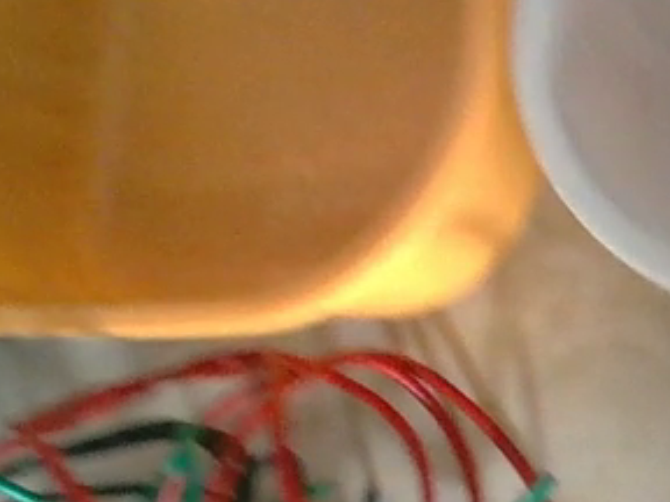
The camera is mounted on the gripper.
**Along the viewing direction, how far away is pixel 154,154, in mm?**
about 270mm

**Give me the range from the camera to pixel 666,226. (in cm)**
about 13.7cm

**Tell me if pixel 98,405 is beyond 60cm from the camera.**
no

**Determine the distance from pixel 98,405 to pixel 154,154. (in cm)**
about 7.2cm

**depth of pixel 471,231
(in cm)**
about 17.6cm

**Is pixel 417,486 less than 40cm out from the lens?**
yes

